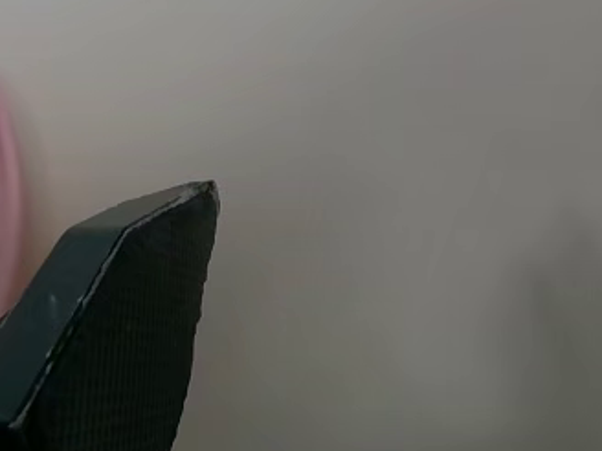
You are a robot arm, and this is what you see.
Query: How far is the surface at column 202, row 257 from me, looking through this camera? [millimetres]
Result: 100 mm
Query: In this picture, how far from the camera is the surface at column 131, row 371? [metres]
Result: 0.076 m
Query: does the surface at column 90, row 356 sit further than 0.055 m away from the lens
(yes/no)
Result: Yes
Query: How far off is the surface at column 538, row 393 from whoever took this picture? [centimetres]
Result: 13.1 cm
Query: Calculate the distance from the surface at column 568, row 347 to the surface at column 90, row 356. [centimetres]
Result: 9.4 cm
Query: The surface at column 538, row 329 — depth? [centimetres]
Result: 13.7 cm
